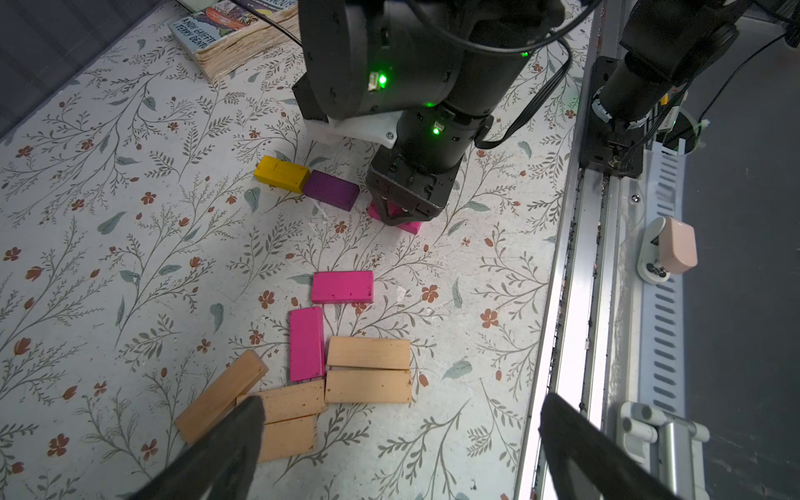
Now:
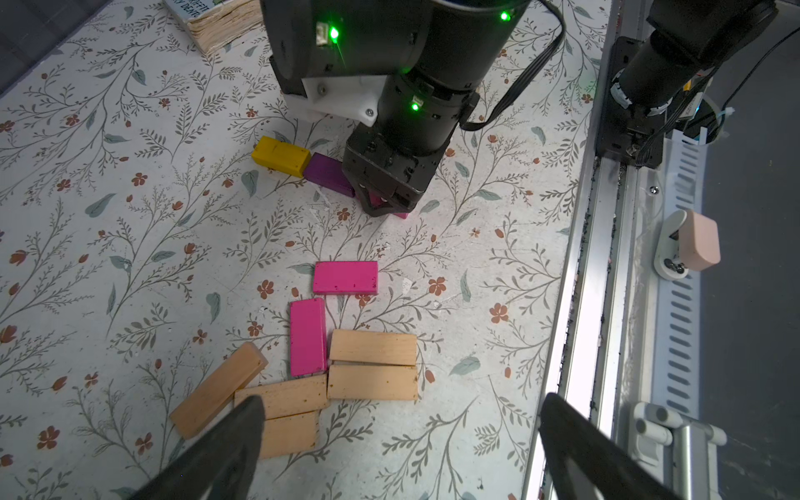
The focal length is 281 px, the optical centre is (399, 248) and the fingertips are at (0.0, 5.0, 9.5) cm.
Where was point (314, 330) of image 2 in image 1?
[312, 337]
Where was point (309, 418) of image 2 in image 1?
[307, 421]
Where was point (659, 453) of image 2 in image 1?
[646, 451]
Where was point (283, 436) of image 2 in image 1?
[282, 439]
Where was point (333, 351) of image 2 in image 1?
[331, 356]
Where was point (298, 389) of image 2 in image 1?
[297, 394]
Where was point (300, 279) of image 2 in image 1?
[299, 289]
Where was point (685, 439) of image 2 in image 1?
[669, 436]
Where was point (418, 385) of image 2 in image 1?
[412, 388]
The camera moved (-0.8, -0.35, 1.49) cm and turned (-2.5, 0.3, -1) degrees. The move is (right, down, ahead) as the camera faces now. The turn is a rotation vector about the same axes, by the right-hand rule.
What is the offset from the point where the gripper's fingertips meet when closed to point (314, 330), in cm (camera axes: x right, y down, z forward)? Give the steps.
Match in image 1: (312, 337)
Lens distortion: small
Without the rotation = (312, 337) rotated by (2.5, -0.3, 1) degrees = (310, 322)
Shift in y = 322 - 330 = -8 px, too small to triangulate
Depth ≈ 24.9 cm
Right of the camera ≈ -7.6 cm
Down from the camera ≈ 6.8 cm
Offset = (right, down, depth) - fingertips = (-7.6, 6.8, 24.9) - (0.0, 5.0, 9.5) = (-7.6, 1.8, 15.4) cm
Is that point where the fingertips would close? no
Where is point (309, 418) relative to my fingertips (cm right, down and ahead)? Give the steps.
Match in image 1: (307, 421)
Lens distortion: small
Without the rotation = (307, 421) rotated by (2.5, -0.3, 1) degrees = (305, 403)
Shift in y = 403 - 418 = -15 px
Pixels from centre = 403 - 248 = 155 px
Depth = (focal length · move down - pixels from centre · move ahead) / shift = (281 · (-0.35) - 155 · 1.49) / (-15) = (-98.35 - 230.95) / (-15) = -329.3 / (-15) = 22.0 cm
Right of the camera ≈ -7.1 cm
Down from the camera ≈ 12.5 cm
Offset = (right, down, depth) - fingertips = (-7.1, 12.5, 22.0) - (0.0, 5.0, 9.5) = (-7.1, 7.5, 12.5) cm
Is that point where the fingertips would close? no
